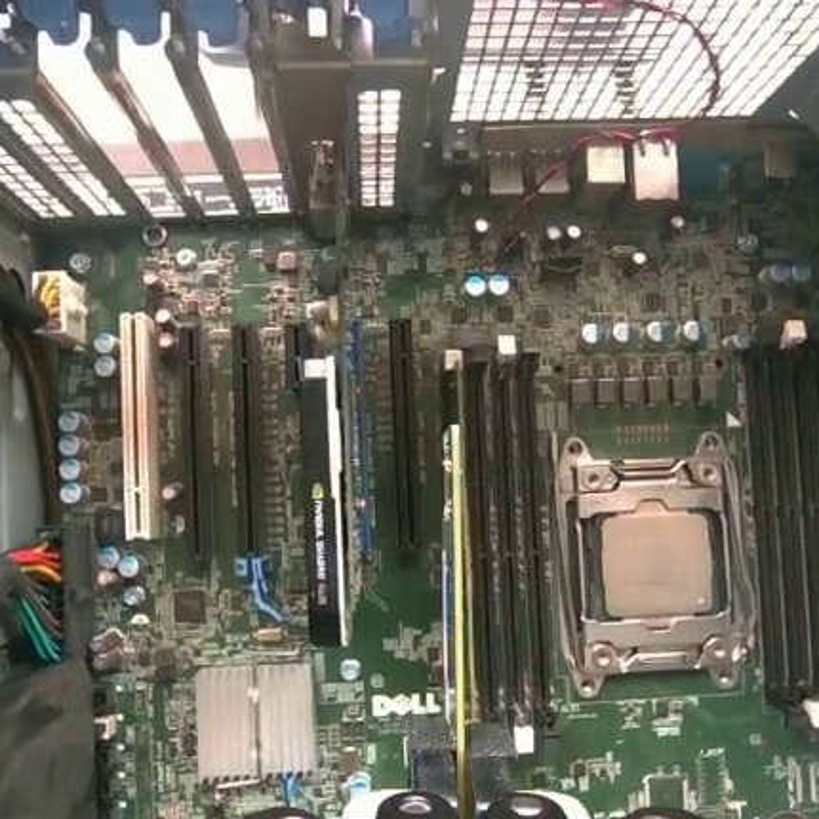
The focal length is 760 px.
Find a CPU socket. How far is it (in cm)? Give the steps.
Pixel: (652, 566)
Edge pixels: (645, 460), (659, 669)
Size in pixels = sqrt((659 - 645)^2 + (669 - 460)^2) = 209 px
True size ≈ 8.2 cm
Depth = focal length * true size / size in pixels = 760 * 8.2 / 209 = 29.8 cm
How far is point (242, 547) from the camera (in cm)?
29.0
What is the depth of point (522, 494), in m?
0.30
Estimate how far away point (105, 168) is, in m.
0.25
